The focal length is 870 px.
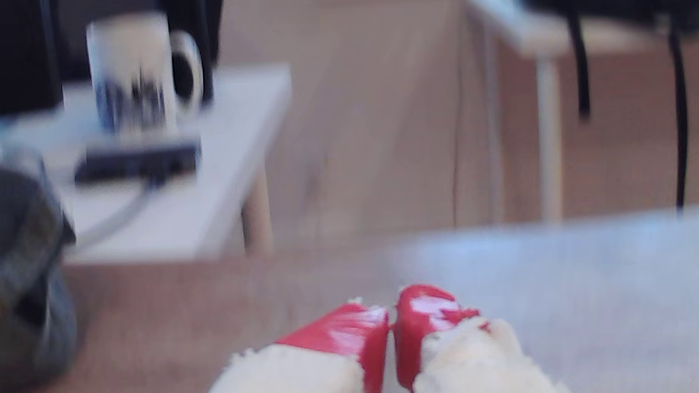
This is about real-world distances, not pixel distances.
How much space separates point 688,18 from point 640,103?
571 mm

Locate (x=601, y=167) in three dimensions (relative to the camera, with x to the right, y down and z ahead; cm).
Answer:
(53.1, -5.6, 174.1)

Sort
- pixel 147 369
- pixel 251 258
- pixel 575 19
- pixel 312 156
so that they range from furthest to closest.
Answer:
pixel 312 156 > pixel 575 19 > pixel 251 258 > pixel 147 369

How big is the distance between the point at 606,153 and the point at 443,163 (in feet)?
1.145

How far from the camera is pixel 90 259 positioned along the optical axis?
0.604 m

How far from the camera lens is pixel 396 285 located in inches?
20.96

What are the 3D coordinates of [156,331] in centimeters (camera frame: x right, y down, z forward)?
(-11.3, 8.1, 49.1)

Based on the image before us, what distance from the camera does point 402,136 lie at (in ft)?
5.698

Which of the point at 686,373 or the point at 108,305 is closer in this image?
the point at 686,373

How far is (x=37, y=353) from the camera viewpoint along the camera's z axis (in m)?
0.410

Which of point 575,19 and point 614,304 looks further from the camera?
point 575,19

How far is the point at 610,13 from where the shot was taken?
1.173 meters

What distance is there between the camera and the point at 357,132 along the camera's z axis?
1.736m

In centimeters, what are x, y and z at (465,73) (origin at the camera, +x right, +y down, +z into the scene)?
(23.2, -24.4, 169.0)

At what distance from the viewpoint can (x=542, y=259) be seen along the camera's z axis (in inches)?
21.81

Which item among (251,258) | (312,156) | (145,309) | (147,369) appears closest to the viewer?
(147,369)

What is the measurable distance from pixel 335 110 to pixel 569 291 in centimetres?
124.8

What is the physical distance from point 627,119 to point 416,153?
449 millimetres

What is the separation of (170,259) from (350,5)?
1146 millimetres

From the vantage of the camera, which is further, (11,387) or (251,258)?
(251,258)

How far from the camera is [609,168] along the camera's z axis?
1741 mm

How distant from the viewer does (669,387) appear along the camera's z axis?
394 millimetres

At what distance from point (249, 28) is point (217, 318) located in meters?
1.236
